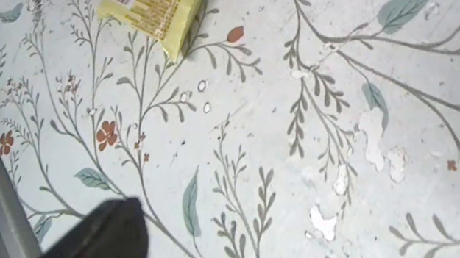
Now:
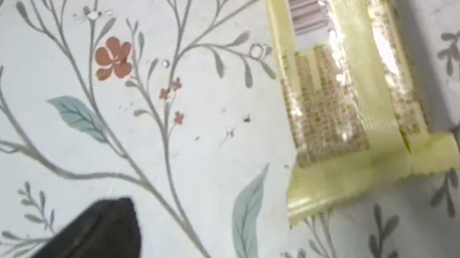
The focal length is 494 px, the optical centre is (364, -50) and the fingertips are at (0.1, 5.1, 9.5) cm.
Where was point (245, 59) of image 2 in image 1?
[178, 104]
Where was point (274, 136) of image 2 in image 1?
[199, 147]
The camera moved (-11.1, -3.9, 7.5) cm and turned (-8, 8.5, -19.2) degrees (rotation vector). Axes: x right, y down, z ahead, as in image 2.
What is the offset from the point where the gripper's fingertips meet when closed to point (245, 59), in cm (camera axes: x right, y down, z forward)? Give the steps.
Match in image 1: (178, 104)
Lens distortion: small
With the camera's turn undone = (178, 104) rotated by (8, -8.5, 19.2) degrees = (64, -44)
Disparity in x = 64 − 245 = -181 px
Pixels from centre = 64 − 364 = -300 px
Depth = (focal length × move right − pixels from centre × move ahead) / disparity = (494 × (-11.1) − (-300) × 7.5) / (-181) = (-5483.4 − (-2250)) / (-181) = -3233.4 / (-181) = 17.9 cm
Right of the camera ≈ -4.3 cm
Down from the camera ≈ 3.7 cm
From the fingertips = (right, down, depth) − fingertips = (-4.3, 3.7, 17.9) − (0.1, 5.1, 9.5) = (-4.4, -1.4, 8.4) cm
Would the fingertips close on that exact spot? no
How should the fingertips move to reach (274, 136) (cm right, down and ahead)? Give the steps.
Match in image 1: (199, 147)
Lens distortion: small
With the camera's turn undone = (199, 147) rotated by (8, -8.5, 19.2) degrees = (74, 4)
Disparity in x = 74 − 274 = -200 px
Pixels from centre = 74 − 364 = -290 px
Depth = (focal length × move right − pixels from centre × move ahead) / disparity = (494 × (-11.1) − (-290) × 7.5) / (-200) = (-5483.4 − (-2175)) / (-200) = -3308.4 / (-200) = 16.5 cm
Right of the camera ≈ -3.0 cm
Down from the camera ≈ 5.8 cm
From the fingertips = (right, down, depth) − fingertips = (-3.0, 5.8, 16.5) − (0.1, 5.1, 9.5) = (-3.1, 0.7, 7.0) cm
Would the fingertips close on that exact spot? no
